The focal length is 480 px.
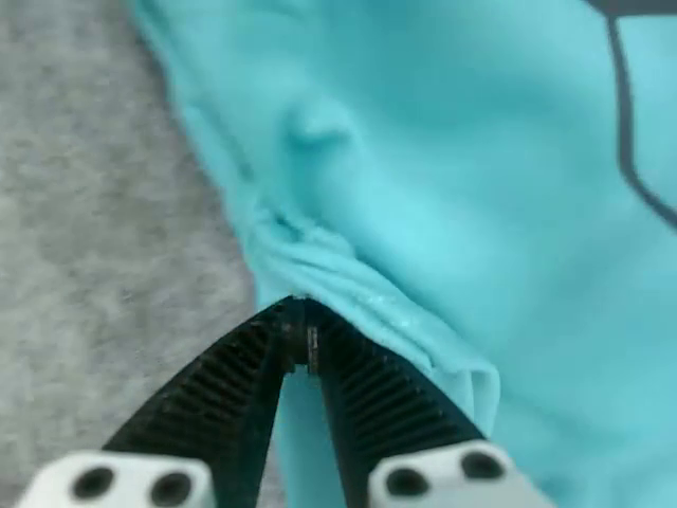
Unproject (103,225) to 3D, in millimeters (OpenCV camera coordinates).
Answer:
(-58, -5, 123)

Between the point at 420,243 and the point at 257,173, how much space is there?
4.0 centimetres

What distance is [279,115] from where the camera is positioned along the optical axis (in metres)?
0.101

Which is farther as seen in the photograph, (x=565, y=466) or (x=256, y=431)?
(x=565, y=466)

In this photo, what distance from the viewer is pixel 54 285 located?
13.2 cm

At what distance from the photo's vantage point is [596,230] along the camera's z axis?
0.351 feet

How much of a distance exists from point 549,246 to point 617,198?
0.017m

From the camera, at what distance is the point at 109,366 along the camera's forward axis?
0.145 metres

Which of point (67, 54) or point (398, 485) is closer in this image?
point (398, 485)

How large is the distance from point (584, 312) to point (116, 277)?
11.9cm

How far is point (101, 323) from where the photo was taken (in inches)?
5.40

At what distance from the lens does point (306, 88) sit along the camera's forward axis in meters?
0.099

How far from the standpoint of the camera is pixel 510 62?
9.3 centimetres

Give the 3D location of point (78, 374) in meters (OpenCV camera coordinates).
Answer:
(-0.077, 0.039, 0.147)

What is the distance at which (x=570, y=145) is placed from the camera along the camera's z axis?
0.100 meters

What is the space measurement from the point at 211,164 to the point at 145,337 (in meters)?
0.060

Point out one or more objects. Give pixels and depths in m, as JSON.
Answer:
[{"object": "teal shirt", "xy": [444, 159], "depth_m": 0.105}]

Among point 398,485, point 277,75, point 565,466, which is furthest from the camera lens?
point 565,466
